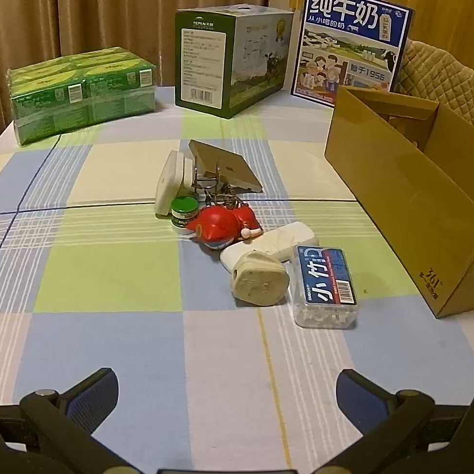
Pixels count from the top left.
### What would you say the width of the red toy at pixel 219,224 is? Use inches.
1.7in

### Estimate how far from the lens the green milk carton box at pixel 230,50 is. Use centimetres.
52.0cm

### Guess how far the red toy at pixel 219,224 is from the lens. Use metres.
0.362m

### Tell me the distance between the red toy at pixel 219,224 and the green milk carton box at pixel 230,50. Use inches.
14.7in

